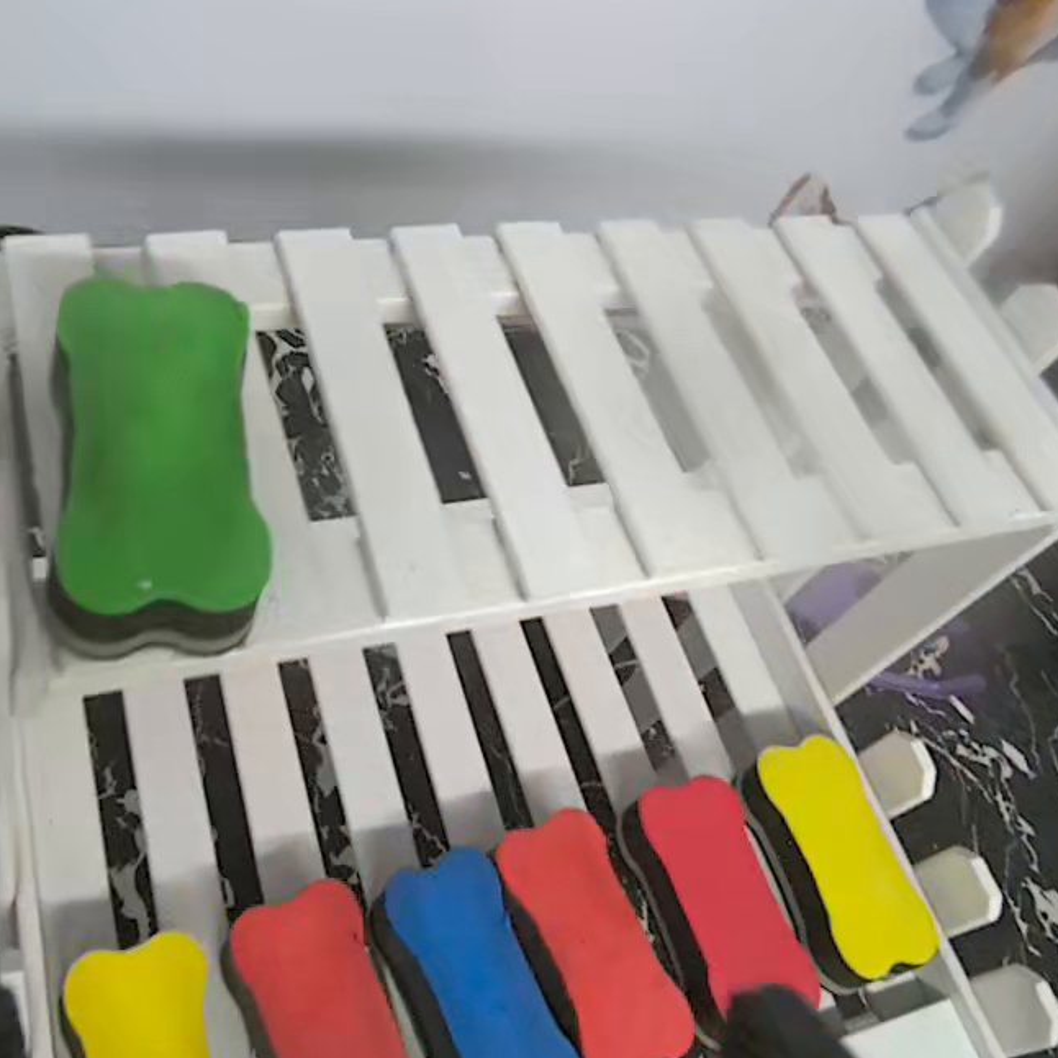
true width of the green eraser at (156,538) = 32 millimeters.
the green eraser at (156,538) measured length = 68 millimeters.
